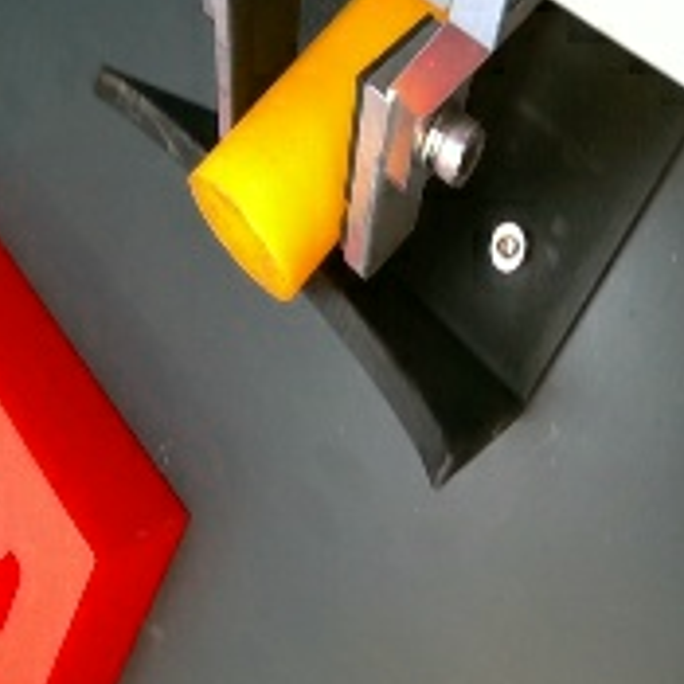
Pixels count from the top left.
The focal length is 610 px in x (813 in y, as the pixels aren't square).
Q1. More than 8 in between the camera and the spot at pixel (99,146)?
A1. yes

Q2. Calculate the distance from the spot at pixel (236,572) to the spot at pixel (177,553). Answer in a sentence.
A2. The distance is about 1.2 in.

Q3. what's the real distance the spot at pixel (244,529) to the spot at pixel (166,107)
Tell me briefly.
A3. About 4.9 in.

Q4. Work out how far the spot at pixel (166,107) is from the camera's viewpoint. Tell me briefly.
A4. 6.5 in from the camera.

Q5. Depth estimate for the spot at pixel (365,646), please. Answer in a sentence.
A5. It's 8.4 in away.

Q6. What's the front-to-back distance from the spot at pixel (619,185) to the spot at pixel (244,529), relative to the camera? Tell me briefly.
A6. About 2.6 in further away.

